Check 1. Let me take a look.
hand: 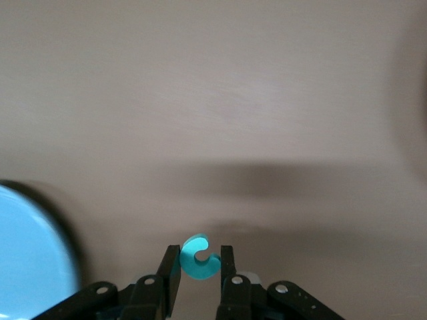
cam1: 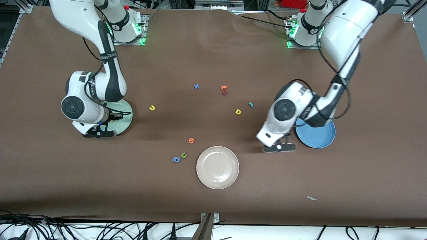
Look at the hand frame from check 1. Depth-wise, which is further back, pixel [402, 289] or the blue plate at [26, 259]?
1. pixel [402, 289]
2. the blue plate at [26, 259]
2
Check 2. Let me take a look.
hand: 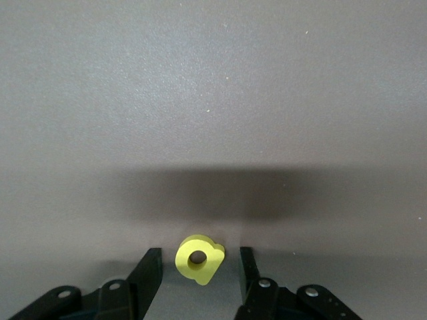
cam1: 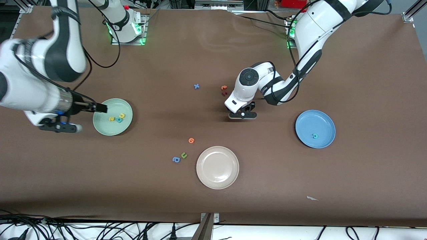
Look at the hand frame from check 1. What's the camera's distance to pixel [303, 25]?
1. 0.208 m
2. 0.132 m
1
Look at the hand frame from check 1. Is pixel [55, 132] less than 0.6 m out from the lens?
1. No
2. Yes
2
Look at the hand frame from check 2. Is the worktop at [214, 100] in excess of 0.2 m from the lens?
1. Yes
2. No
2
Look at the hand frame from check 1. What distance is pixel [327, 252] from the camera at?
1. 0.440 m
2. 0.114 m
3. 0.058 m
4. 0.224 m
4
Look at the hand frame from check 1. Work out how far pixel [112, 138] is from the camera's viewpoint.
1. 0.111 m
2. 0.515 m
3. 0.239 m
3
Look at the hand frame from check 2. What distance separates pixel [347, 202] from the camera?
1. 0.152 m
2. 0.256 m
1
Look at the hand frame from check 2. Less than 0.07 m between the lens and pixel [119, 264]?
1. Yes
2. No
2
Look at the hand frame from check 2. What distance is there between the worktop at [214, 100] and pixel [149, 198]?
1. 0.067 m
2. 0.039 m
1
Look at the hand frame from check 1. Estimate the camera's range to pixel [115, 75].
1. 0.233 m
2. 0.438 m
1
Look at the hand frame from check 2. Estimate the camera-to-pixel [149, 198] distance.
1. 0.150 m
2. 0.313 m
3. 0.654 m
1
